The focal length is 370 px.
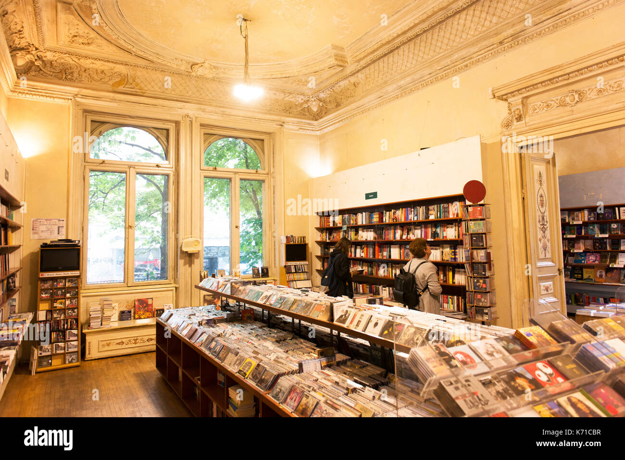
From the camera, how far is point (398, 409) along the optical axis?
1.76 m

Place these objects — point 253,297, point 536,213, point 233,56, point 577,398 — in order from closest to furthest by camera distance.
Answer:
point 577,398
point 253,297
point 536,213
point 233,56

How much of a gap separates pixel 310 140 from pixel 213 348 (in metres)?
6.13

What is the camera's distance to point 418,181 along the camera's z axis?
560 cm

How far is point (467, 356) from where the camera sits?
1.64 meters

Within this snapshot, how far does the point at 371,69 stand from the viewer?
6566mm

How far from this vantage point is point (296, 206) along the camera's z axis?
8258 millimetres

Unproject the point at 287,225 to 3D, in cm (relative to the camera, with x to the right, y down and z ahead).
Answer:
(-54, -9, 811)

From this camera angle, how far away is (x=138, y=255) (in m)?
6.96

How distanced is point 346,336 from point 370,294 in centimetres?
338

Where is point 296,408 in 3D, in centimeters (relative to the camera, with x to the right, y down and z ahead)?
(-9, 103, 214)

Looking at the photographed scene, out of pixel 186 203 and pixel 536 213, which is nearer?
pixel 536 213

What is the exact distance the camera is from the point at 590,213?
6.92 metres

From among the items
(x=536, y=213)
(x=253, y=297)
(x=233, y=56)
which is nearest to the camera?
(x=253, y=297)

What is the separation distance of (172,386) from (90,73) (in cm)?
533

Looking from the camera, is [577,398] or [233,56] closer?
[577,398]

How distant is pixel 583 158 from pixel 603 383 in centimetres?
753

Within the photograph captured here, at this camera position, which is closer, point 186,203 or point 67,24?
point 67,24

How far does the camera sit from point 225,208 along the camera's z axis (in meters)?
7.79

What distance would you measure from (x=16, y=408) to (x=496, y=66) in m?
7.16

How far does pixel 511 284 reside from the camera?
188 inches

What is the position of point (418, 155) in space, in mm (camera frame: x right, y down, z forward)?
(1597, -1128, 5613)

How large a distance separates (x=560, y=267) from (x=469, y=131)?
2.23m
